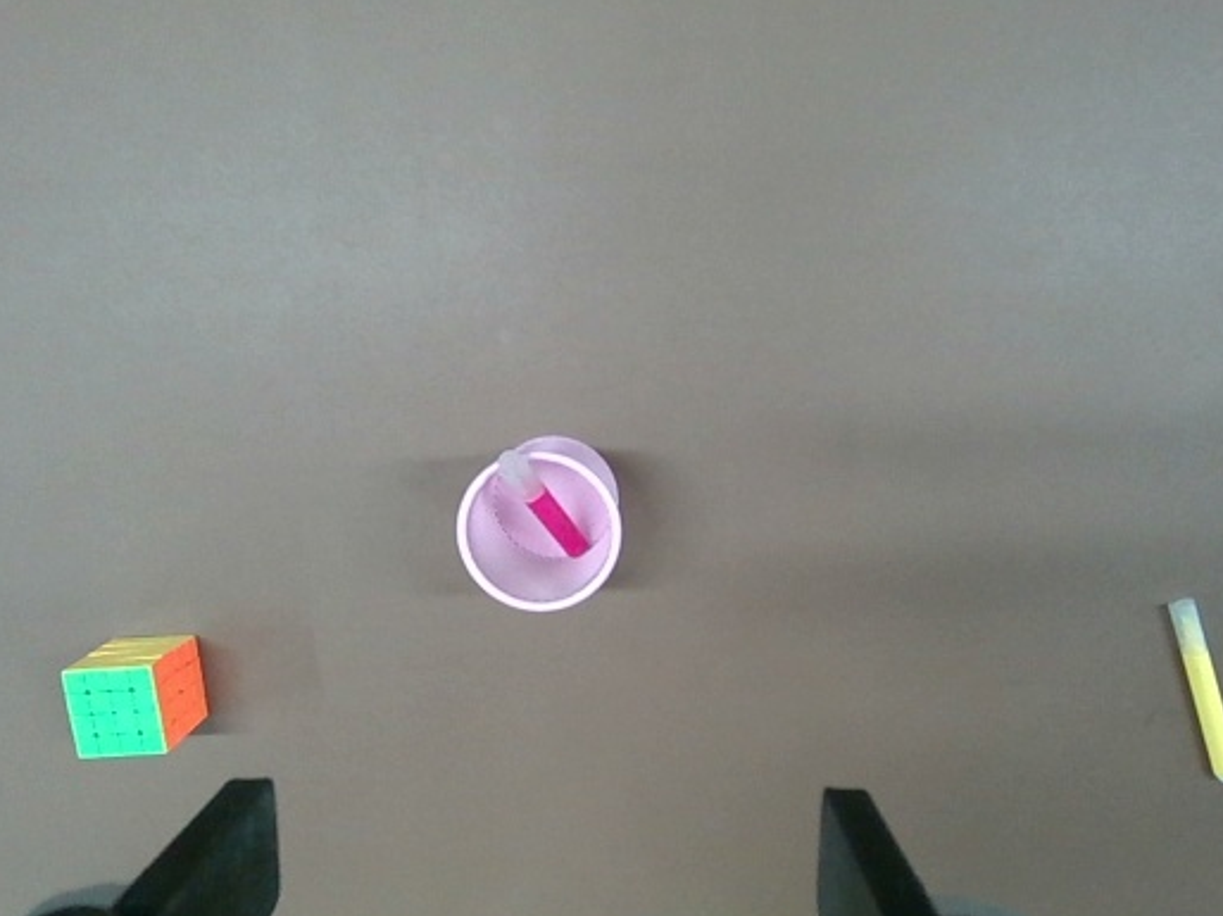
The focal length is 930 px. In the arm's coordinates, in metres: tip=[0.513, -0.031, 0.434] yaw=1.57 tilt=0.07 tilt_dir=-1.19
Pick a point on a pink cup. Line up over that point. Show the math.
Pink cup: at (512, 555)
Spot straight below the gripper: (633, 513)
Offset right in the picture ≈ -0.074 m
Offset up in the picture ≈ -0.021 m
Picture right, in the arm's axes = (cos(yaw), sin(yaw)) = (cos(1.57), sin(1.57)) = (0.001, 1.000)
Picture up, in the arm's axes = (-sin(yaw), cos(yaw)) = (-1.000, 0.001)
Move = offset right × picture right + offset up × picture up = -0.074 × (0.001, 1.000) + (-0.021) × (-1.000, 0.001) = (0.021, -0.074) m
New position = tip + move = (0.513, -0.031) + (0.021, -0.074) = (0.534, -0.105) m
Length of the move = √(0.021² + (-0.074)²) = 0.077 m
Lined up before moving (within 0.02 m)? 0.077 ≥ 0.02, so no
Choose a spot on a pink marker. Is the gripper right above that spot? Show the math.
Pink marker: at (517, 472)
Spot straight below the gripper: (633, 513)
Offset right in the picture ≈ -0.057 m
Offset up in the picture ≈ 0.038 m
Picture right, in the arm's axes = (cos(yaw), sin(yaw)) = (cos(1.57), sin(1.57)) = (0.001, 1.000)
Picture up, in the arm's axes = (-sin(yaw), cos(yaw)) = (-1.000, 0.001)
Move = offset right × picture right + offset up × picture up = -0.057 × (0.001, 1.000) + 0.038 × (-1.000, 0.001) = (-0.038, -0.057) m
New position = tip + move = (0.513, -0.031) + (-0.038, -0.057) = (0.475, -0.088) m
Length of the move = √((-0.038)² + (-0.057)²) = 0.069 m
Lined up (within 0.02 m)? 0.069 ≥ 0.02, so no
